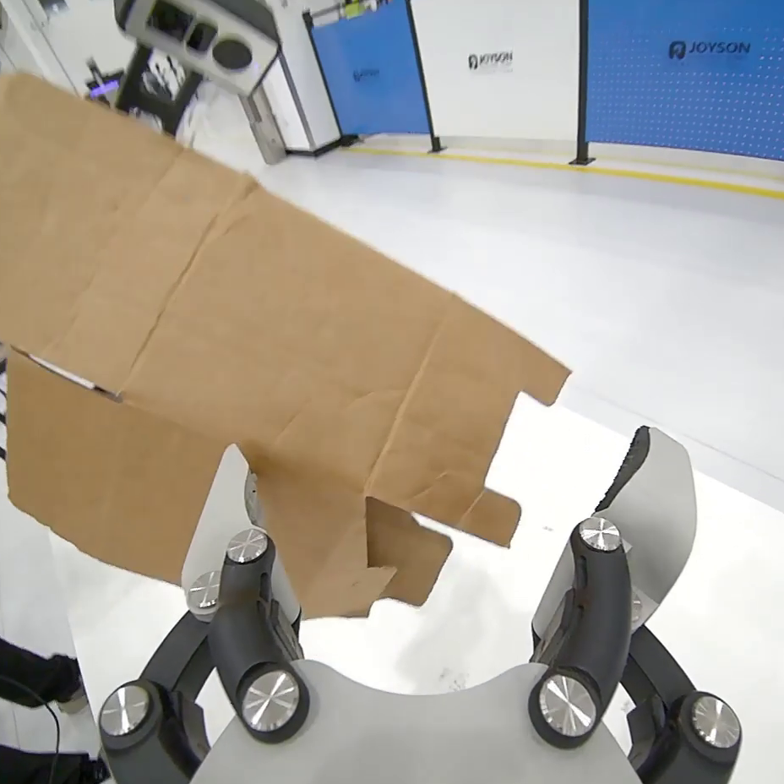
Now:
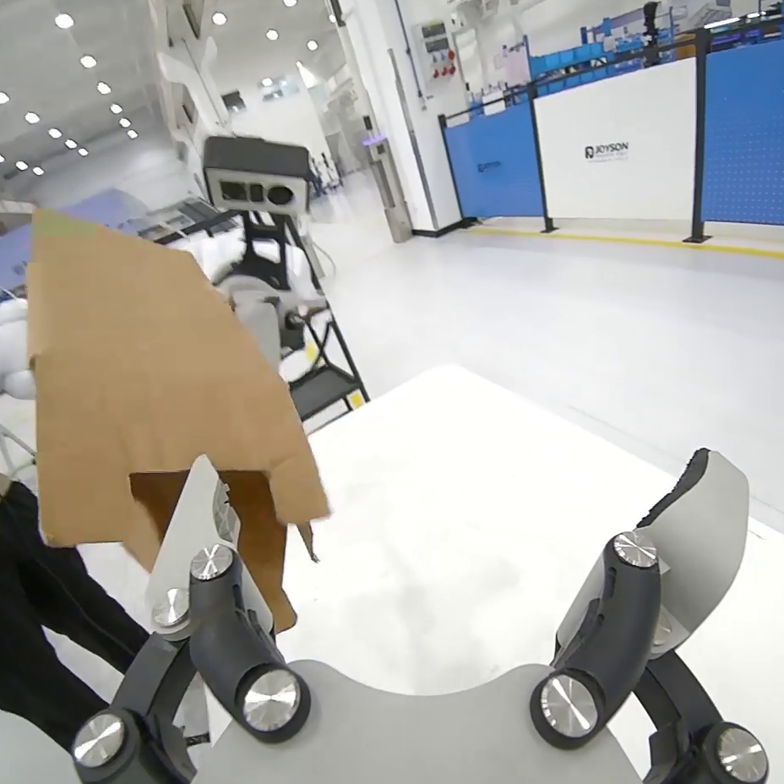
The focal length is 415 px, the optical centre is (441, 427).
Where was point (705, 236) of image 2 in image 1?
[590, 157]
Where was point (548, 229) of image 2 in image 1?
[435, 149]
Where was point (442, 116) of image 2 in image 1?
[307, 13]
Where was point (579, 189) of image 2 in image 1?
[465, 104]
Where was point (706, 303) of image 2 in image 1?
[596, 229]
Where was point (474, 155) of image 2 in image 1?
[348, 61]
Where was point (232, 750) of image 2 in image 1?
on the gripper
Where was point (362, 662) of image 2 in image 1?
hidden
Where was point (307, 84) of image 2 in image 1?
out of view
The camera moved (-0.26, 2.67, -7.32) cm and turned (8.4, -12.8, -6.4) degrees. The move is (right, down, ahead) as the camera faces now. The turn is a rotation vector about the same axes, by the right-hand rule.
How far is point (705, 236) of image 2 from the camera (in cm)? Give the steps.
In image 1: (590, 157)
Lens distortion: too large to triangulate
Depth by eye ≈ 246.1 cm
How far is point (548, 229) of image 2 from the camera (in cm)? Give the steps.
In image 1: (435, 149)
Lens distortion: small
With the camera's turn undone = (435, 149) rotated by (-8.4, 12.8, 6.4) degrees = (552, 229)
Shift in x = 552 - 548 = 4 px, too small to triangulate
Depth by eye ≈ 320.1 cm
